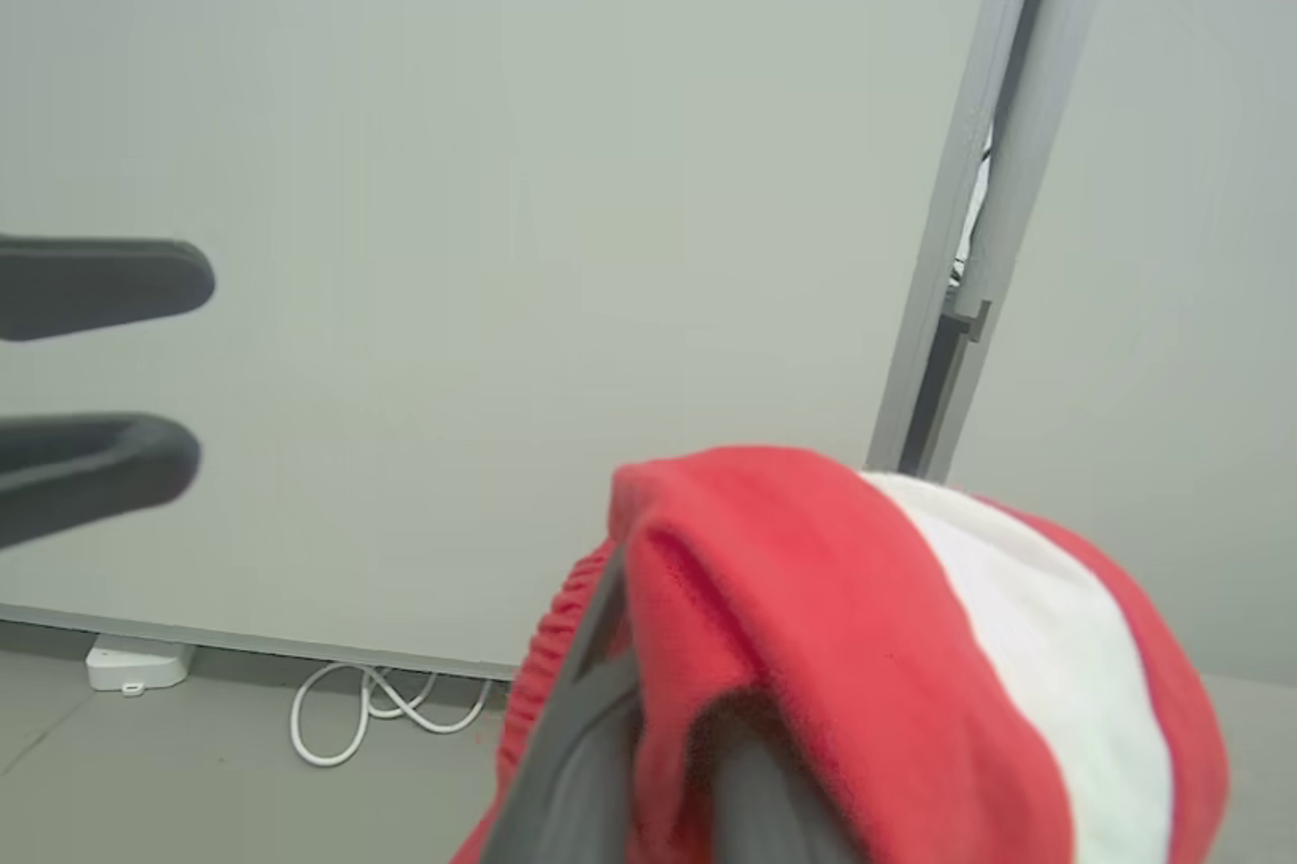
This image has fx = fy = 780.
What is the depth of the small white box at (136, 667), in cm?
76.5
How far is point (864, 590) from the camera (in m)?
0.084
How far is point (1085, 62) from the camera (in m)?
0.553
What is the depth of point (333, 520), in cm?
74.0
